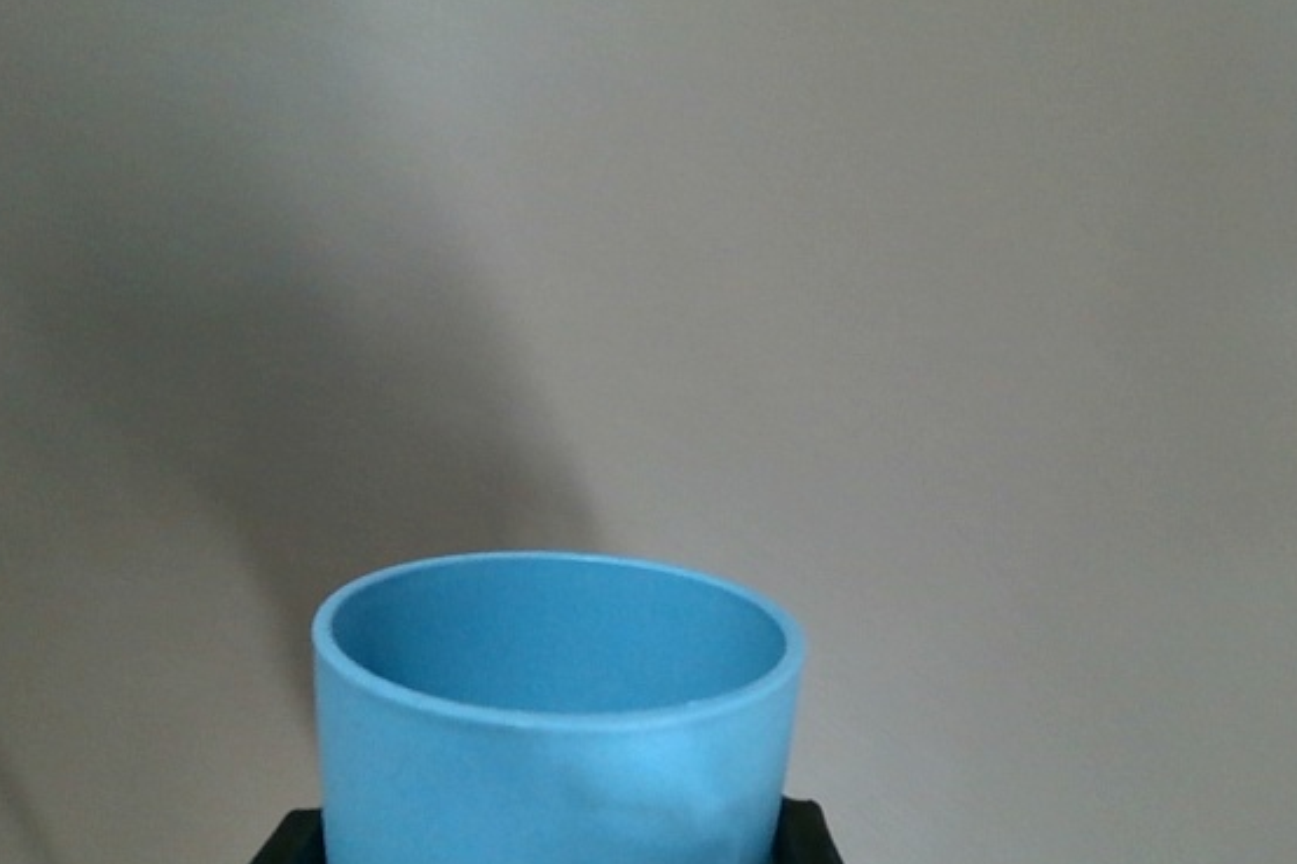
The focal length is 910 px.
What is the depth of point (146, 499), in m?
0.250
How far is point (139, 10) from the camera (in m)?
0.243
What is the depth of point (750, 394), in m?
0.264
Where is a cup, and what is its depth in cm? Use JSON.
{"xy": [553, 731], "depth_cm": 11.5}
